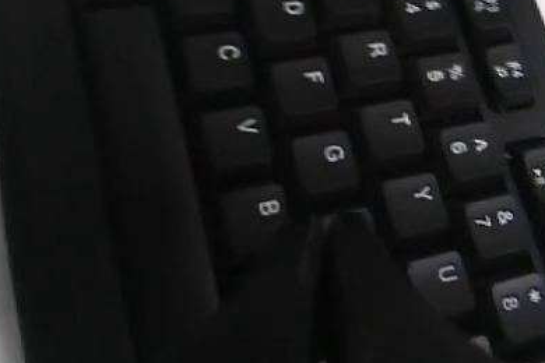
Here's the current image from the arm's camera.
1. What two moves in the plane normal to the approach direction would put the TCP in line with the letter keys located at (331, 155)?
right: 0.1 in, then up: 0.2 in
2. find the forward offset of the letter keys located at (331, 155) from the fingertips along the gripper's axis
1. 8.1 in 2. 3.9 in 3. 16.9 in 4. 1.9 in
4.
